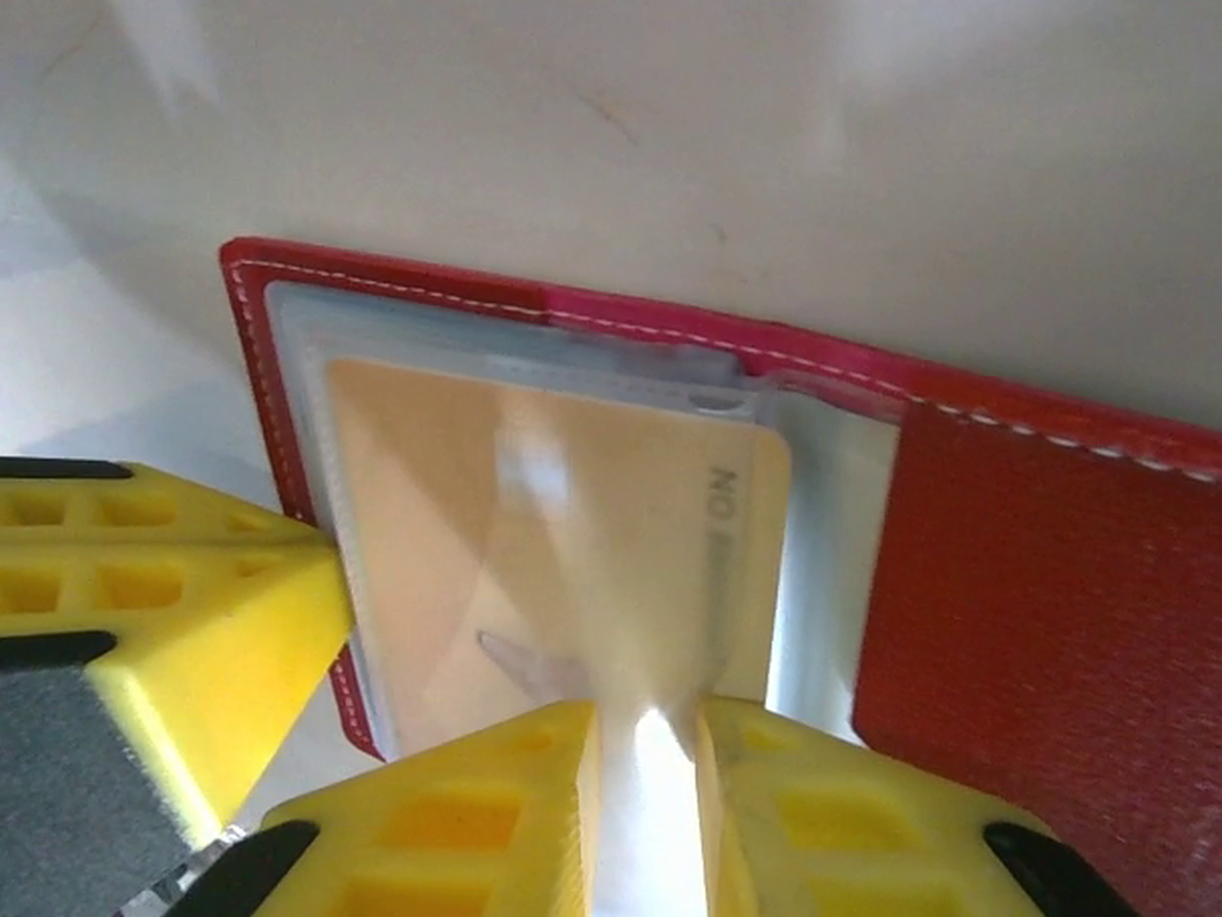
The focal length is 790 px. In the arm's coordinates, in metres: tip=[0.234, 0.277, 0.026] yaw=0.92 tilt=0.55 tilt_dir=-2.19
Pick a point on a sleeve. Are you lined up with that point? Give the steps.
Sleeve: pixel (823, 558)
Spot straight below the gripper: (670, 713)
Error right in the picture: about 0.015 m
Error up in the picture: about 0.027 m
Picture right, in the arm's axes = (cos(yaw), sin(yaw)) = (cos(0.92), sin(0.92)) = (0.606, 0.796)
Picture up, in the arm's axes = (-sin(yaw), cos(yaw)) = (-0.796, 0.606)
Move = error right * picture right + error up * picture up = 0.015 * (0.606, 0.796) + 0.027 * (-0.796, 0.606) = (-0.012, 0.028) m
Target = tip + move = (0.234, 0.277) + (-0.012, 0.028) = (0.222, 0.305) m
Distance to move = sqrt((-0.012)^2 + 0.028^2) = 0.030 m
Lined up (within 0.02 m)? 0.030 >= 0.02, so no
